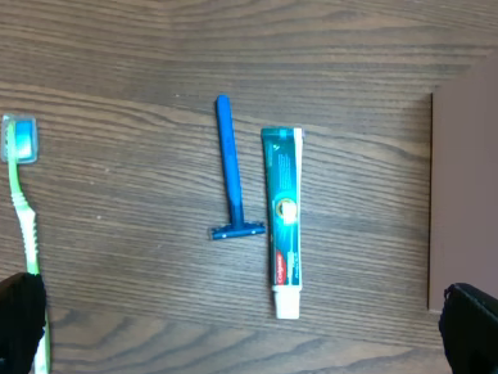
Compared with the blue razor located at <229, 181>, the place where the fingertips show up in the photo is lower.
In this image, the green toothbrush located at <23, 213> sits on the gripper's left.
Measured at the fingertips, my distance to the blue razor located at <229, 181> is 8.8 in.
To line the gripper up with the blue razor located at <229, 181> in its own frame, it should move 0.4 in to the left and 3.5 in down.
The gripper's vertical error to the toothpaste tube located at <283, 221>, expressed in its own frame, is 4.4 in down.
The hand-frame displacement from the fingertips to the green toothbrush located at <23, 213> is 6.1 in to the left, 3.9 in down and 6.9 in forward.
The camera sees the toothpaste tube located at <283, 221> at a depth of 12.1 in.
